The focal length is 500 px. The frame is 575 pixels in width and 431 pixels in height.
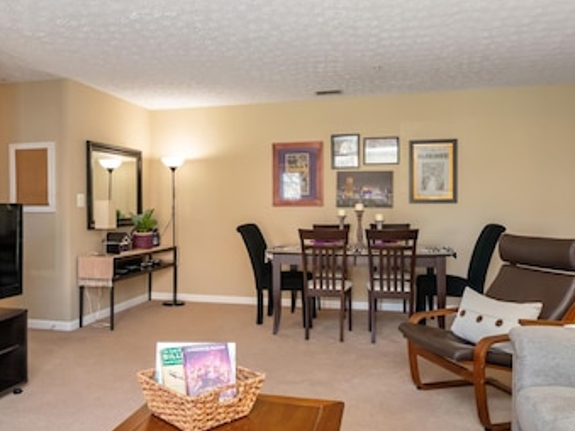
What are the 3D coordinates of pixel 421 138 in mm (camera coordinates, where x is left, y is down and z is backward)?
(-1386, -819, -5463)

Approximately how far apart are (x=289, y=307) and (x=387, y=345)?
173 cm

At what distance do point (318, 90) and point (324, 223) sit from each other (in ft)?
4.78

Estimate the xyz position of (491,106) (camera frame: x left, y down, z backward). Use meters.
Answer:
(-2.04, -1.12, -5.35)

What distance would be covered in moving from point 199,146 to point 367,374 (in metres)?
3.46

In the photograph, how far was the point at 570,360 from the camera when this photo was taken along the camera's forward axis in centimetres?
199

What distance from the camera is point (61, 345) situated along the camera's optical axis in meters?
3.89

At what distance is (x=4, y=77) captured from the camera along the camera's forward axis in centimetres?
430

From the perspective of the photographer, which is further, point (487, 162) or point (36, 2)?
point (487, 162)

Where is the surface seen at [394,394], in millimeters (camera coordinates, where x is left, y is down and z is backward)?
(-625, 1079, -3090)

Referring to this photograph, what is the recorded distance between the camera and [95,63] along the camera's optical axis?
3.96m

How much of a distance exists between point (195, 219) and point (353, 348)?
2681 mm

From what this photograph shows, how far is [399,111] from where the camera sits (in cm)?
548

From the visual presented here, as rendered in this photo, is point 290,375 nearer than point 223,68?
Yes

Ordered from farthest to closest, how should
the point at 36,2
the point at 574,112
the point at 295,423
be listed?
the point at 574,112 → the point at 36,2 → the point at 295,423

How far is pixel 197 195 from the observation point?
5.89 metres

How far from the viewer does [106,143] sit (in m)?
5.00

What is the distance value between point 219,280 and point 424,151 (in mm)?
2700

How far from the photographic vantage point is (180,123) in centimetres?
588

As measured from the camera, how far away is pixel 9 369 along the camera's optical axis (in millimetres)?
2985

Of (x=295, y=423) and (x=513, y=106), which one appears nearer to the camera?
(x=295, y=423)

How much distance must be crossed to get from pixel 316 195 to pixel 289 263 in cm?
137

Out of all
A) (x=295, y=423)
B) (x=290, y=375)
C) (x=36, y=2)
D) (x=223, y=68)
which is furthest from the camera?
(x=223, y=68)
